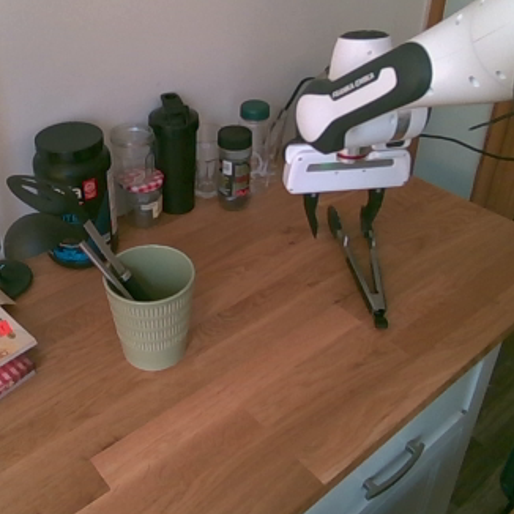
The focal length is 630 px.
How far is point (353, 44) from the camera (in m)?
0.857
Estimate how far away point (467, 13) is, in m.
0.603
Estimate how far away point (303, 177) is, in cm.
97.6
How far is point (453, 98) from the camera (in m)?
0.633
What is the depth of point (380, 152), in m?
0.951
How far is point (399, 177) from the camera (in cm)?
98.9
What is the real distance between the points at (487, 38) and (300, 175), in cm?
43.9
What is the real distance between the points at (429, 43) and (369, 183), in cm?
39.0
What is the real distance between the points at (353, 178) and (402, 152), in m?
0.083
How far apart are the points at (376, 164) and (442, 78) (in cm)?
36.4
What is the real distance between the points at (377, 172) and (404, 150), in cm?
5.4
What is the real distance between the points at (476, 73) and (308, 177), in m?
0.402
